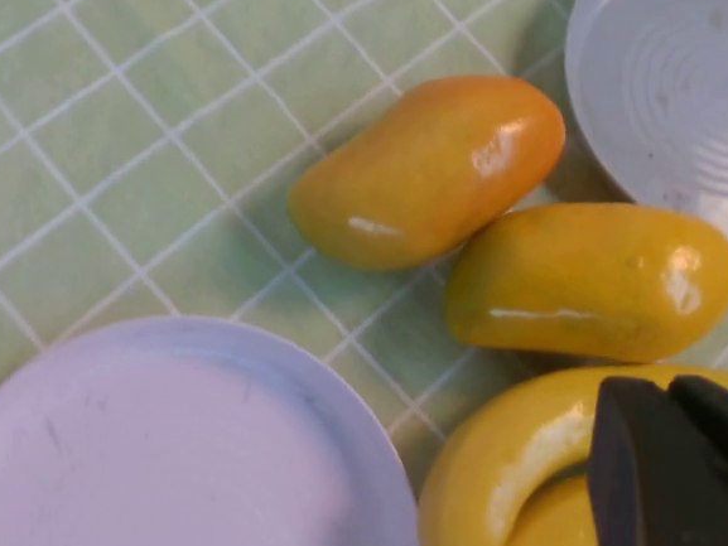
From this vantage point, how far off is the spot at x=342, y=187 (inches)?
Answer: ~11.7 inches
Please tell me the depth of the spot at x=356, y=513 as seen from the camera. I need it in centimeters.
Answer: ~30.3 centimeters
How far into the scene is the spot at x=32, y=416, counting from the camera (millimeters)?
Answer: ~299 millimeters
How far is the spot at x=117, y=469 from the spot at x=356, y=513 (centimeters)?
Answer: ~9.5 centimeters
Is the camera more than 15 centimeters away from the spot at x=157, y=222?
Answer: yes
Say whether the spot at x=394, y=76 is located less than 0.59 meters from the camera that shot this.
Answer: yes
